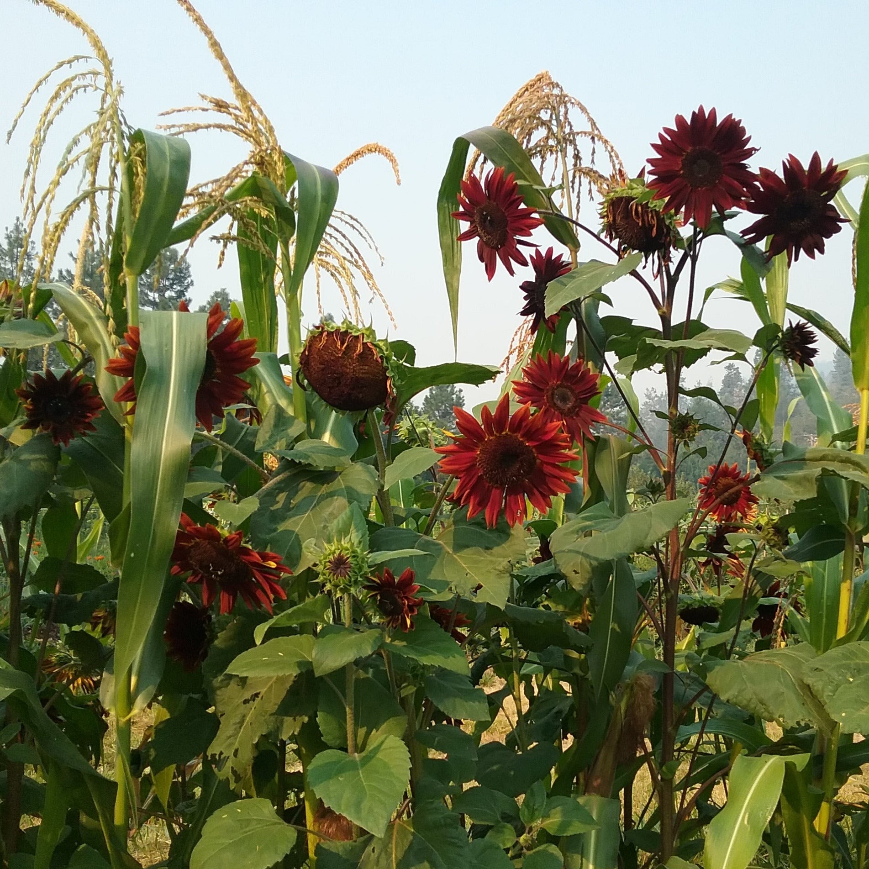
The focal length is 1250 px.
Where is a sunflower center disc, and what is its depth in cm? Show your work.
Position in the image: (219, 563)
Opposite edges: (189, 548), (250, 579)
Span in the image = √((250 − 189)² + (579 − 548)²) = 68 px
Real span ≈ 6.0 cm
Distance = focal length × real span ÷ span in the image = 1250 × 6.0 ÷ 68 = 110.3 cm
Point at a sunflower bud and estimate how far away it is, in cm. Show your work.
Position in the image: (345, 368)
Opposite edges: (308, 338), (385, 402)
Span in the image = √((385 − 308)² + (402 − 338)²) = 100 px
Real span ≈ 8.9 cm
Distance = focal length × real span ÷ span in the image = 1250 × 8.9 ÷ 100 = 111.2 cm
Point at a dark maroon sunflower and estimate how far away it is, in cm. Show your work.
Position in the image: (214, 373)
Opposite edges: (109, 373), (259, 360)
Span in the image = √((259 − 109)² + (373 − 360)²) = 151 px
Real span ≈ 13.9 cm
Distance = focal length × real span ÷ span in the image = 1250 × 13.9 ÷ 151 = 115.1 cm
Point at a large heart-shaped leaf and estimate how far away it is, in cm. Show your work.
Position in the image: (363, 782)
Opposite edges: (311, 787), (408, 776)
Span in the image = √((408 − 311)² + (787 − 776)²) = 98 px
Real span ≈ 7.9 cm
Distance = focal length × real span ÷ span in the image = 1250 × 7.9 ÷ 98 = 100.8 cm
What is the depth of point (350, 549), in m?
1.03
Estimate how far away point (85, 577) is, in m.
1.34
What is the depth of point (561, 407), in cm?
123.1
